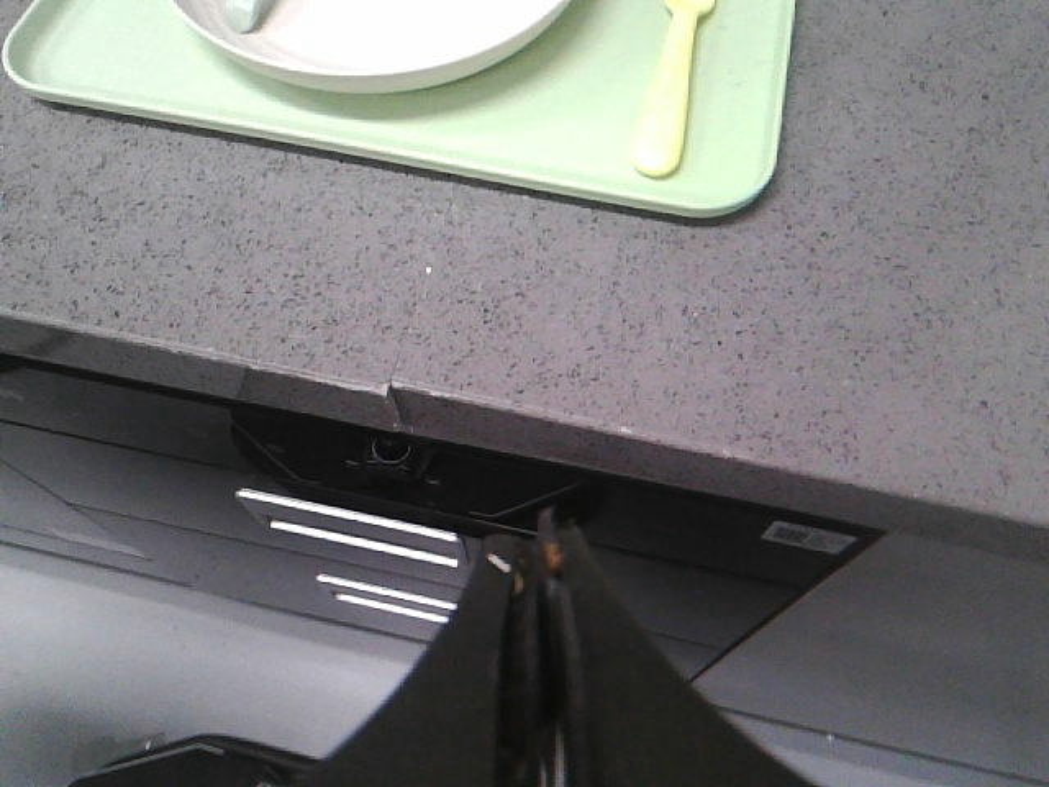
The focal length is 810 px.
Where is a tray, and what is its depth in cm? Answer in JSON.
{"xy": [543, 131], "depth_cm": 38.6}
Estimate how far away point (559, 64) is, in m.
0.41
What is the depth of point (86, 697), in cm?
105.6
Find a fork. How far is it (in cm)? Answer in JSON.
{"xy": [672, 82], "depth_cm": 39.3}
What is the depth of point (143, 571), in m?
1.09
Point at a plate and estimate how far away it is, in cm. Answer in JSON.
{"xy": [377, 40], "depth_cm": 41.4}
